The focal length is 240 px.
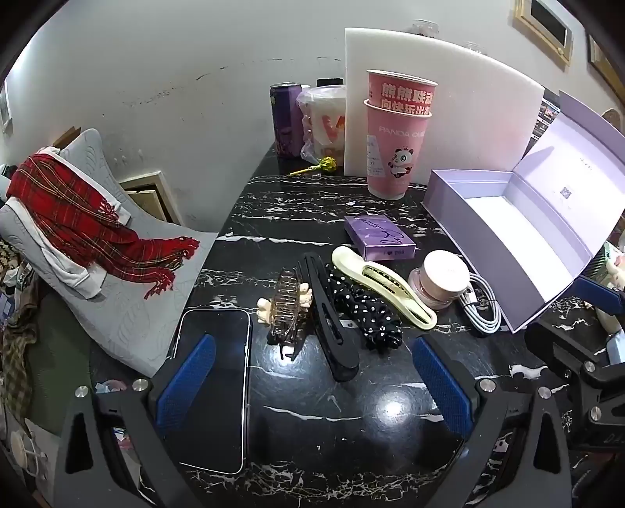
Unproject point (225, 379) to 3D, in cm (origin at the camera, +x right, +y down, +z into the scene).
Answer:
(-6.9, 9.3, 16.9)

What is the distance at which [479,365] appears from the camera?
0.546 ft

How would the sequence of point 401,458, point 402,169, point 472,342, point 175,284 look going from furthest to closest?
point 175,284 > point 402,169 > point 472,342 > point 401,458

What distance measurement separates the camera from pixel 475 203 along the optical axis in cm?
32.1

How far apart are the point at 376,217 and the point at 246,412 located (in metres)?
0.240

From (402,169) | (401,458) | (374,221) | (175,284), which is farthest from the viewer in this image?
(175,284)

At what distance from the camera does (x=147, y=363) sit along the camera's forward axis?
446 mm

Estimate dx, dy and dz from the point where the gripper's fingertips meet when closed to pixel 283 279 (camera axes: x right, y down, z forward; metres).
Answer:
(-0.022, -0.023, 0.056)

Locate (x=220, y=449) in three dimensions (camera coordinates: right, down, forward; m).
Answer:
(-0.069, 0.139, 0.131)

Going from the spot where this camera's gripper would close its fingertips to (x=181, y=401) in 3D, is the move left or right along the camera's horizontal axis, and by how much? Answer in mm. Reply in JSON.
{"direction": "left", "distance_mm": 49}

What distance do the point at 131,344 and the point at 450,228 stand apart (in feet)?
2.319

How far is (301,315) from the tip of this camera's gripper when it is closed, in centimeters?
6.8

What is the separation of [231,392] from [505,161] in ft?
1.690

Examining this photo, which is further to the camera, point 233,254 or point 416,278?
point 233,254

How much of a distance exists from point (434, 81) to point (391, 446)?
1.378ft

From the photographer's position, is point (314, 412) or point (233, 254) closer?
point (314, 412)

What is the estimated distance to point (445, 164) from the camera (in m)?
0.320

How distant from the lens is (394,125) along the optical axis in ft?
0.764

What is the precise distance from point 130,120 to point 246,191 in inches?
24.21

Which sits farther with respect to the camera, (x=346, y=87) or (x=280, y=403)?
(x=346, y=87)

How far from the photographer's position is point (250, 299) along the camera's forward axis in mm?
227

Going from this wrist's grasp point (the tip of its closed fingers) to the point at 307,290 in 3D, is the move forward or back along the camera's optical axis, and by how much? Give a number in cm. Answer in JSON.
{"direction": "forward", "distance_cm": 5.3}

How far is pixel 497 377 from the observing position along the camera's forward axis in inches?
6.12

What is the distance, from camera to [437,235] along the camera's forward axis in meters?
0.278

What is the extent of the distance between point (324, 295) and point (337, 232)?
4.16 inches

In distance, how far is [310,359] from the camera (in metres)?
0.187

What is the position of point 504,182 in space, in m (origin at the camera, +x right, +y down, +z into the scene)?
(0.356, -0.152, 0.317)
